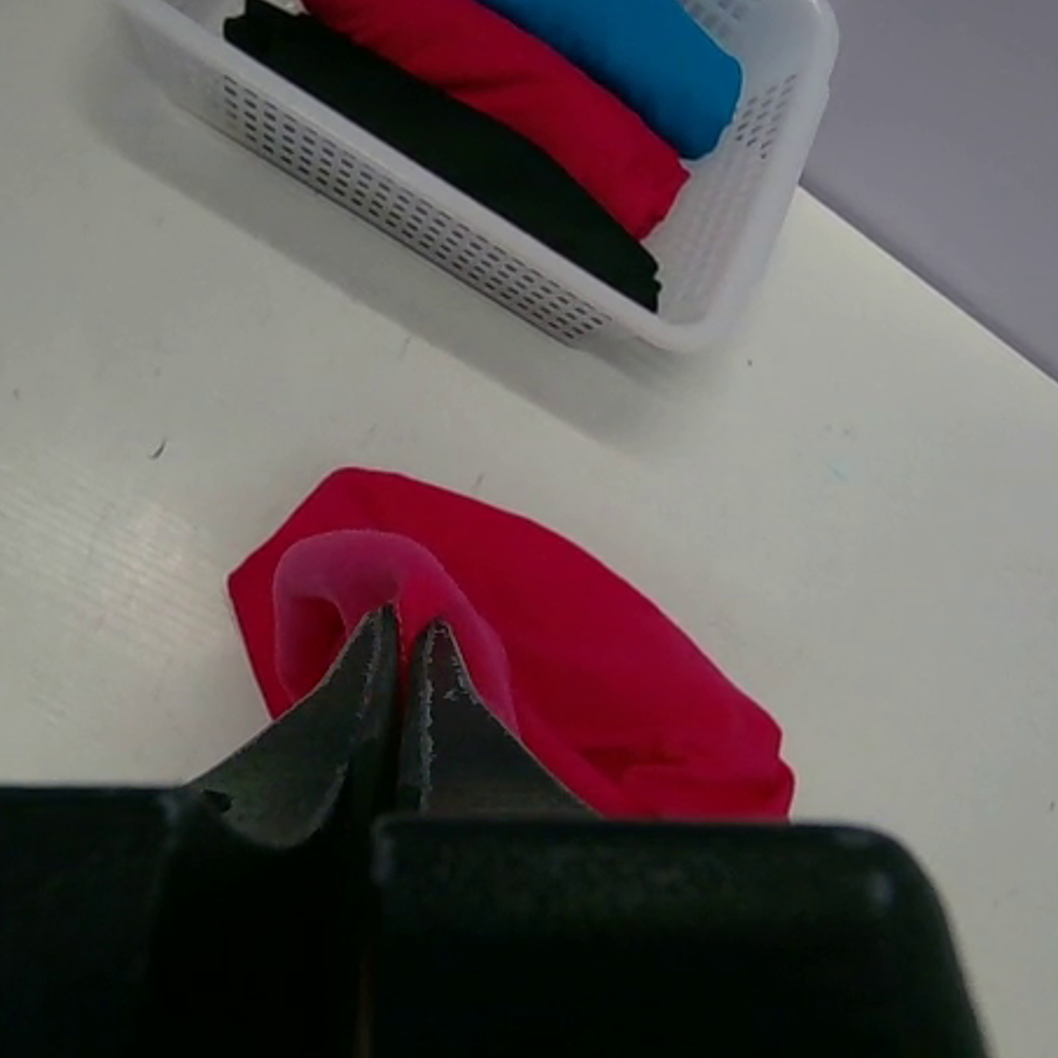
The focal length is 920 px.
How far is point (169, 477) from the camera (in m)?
0.448
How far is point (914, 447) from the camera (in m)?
0.612
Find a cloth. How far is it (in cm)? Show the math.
Position in the image: (571, 650)
Edges: (243, 565), (782, 728)
Span in the image = √((782 − 243)² + (728 − 565)²) = 563 px
True span ≈ 29.8 cm
Distance from the camera = focal length × true span / span in the image = 920 × 29.8 / 563 = 48.7 cm
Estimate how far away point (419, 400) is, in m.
0.499
